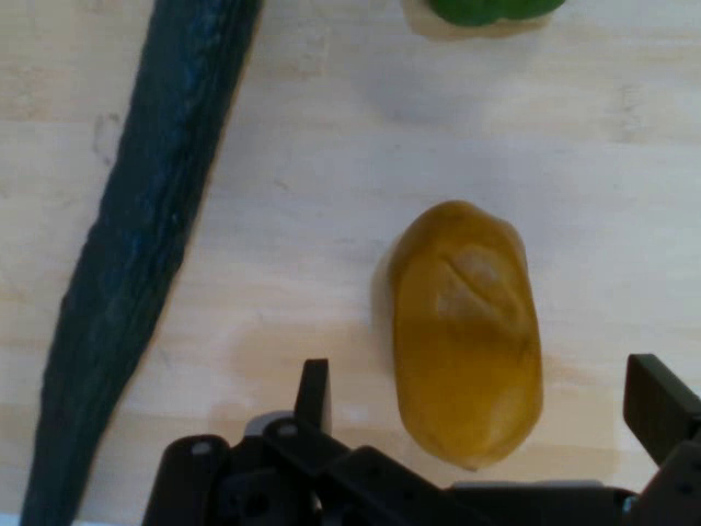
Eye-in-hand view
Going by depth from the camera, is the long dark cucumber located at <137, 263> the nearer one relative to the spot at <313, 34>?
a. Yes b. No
a

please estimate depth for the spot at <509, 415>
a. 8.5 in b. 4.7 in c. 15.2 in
a

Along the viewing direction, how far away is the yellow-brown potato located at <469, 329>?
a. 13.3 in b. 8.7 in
b

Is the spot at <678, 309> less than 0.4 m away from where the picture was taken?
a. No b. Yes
b

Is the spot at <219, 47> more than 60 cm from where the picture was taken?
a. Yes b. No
b

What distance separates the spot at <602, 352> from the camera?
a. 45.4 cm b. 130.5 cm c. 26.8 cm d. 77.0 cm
c

